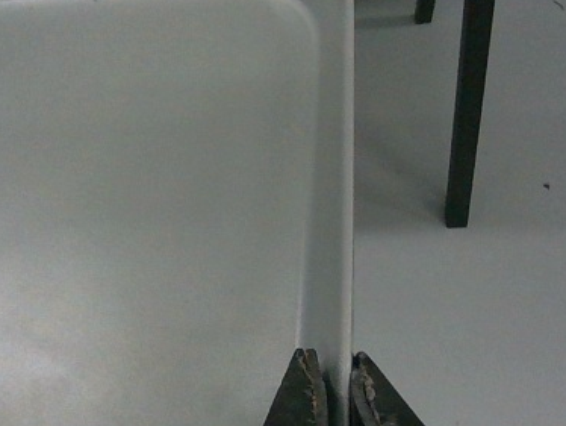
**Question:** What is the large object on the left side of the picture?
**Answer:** It is a shallow grey tray or bin with a raised rim.

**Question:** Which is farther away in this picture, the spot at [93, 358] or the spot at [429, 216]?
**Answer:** The spot at [429, 216] lies farther out.

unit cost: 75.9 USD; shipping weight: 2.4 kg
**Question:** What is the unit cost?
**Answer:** The unit cost is 75.9 USD.

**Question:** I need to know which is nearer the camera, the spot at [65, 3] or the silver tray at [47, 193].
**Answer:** Looks like the silver tray at [47, 193].

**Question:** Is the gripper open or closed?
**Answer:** nearly closed, on the rim

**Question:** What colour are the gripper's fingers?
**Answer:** black

